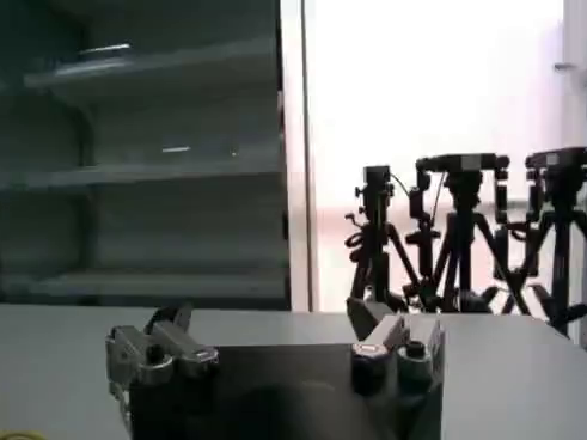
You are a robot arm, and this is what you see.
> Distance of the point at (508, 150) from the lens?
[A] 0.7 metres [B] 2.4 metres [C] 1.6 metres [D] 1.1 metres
C
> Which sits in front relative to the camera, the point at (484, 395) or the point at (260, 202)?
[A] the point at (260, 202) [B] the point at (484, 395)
B
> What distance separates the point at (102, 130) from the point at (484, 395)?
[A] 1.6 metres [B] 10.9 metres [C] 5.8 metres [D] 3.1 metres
A
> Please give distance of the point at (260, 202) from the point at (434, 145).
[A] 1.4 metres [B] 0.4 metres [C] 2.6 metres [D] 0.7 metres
D
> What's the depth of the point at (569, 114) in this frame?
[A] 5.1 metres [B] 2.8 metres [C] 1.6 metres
C
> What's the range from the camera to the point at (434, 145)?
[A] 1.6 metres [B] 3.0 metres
A
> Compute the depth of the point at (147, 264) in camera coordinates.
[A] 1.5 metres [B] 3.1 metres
A
